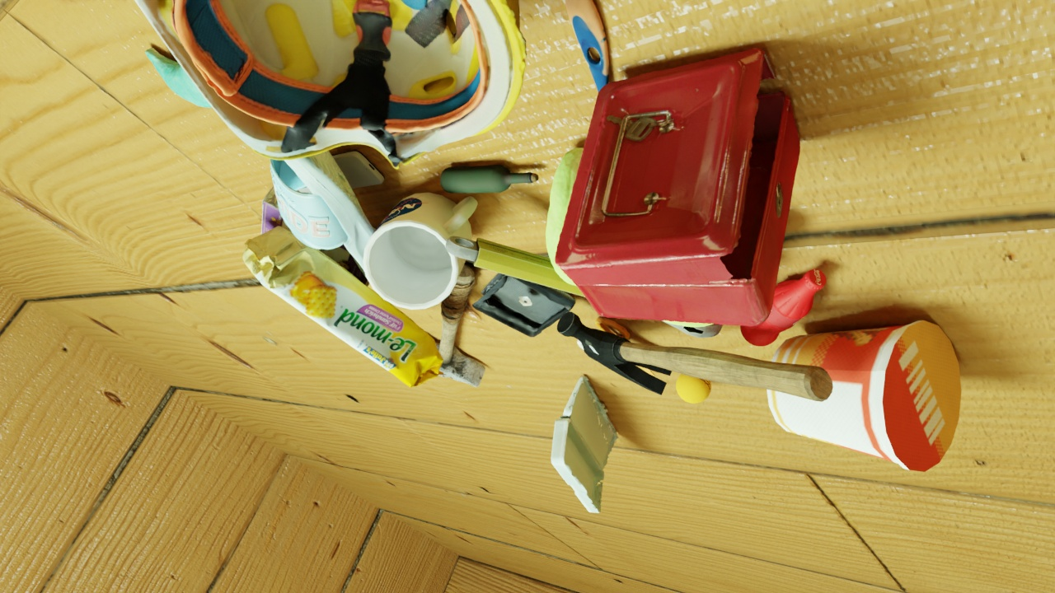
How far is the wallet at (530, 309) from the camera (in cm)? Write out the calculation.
Endpoints: (488, 283), (559, 319)
Real size ≈ 9.3 cm
Apparent size = √((559 − 488)² + (319 − 283)²) = 80 px
Focal length ≈ 760 px
Distance from the camera = focal length × real size / apparent size = 760 × 9.3 / 80 = 88.4 cm
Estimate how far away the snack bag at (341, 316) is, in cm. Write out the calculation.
Endpoints: (249, 239), (439, 371)
Real size ≈ 27.0 cm
Apparent size = √((439 − 249)² + (371 − 239)²) = 231 px
Distance from the camera = focal length × real size / apparent size = 760 × 27.0 / 231 = 88.8 cm
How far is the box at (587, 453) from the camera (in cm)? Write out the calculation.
Endpoints: (582, 375), (596, 513)
Real size ≈ 19.7 cm
Apparent size = √((596 − 582)² + (513 − 375)²) = 139 px
Distance from the camera = focal length × real size / apparent size = 760 × 19.7 / 139 = 107.7 cm
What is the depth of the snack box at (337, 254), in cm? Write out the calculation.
Endpoints: (263, 199), (368, 284)
Real size ≈ 16.8 cm
Apparent size = √((368 − 263)² + (284 − 199)²) = 135 px
Distance from the camera = focal length × real size / apparent size = 760 × 16.8 / 135 = 94.6 cm
